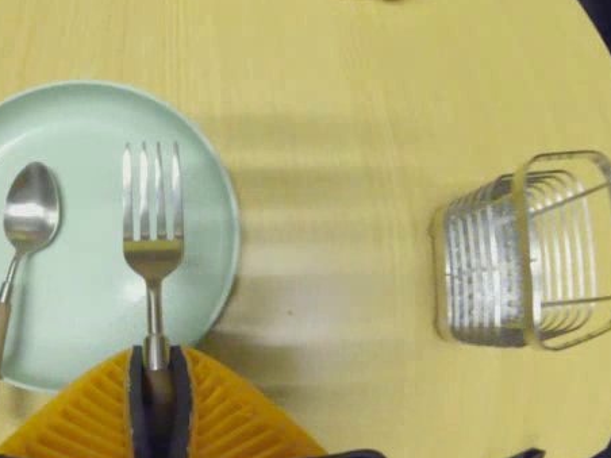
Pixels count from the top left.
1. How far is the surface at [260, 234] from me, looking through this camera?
256mm
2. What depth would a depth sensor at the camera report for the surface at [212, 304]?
224mm
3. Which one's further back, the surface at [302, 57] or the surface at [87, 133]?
The surface at [302, 57]
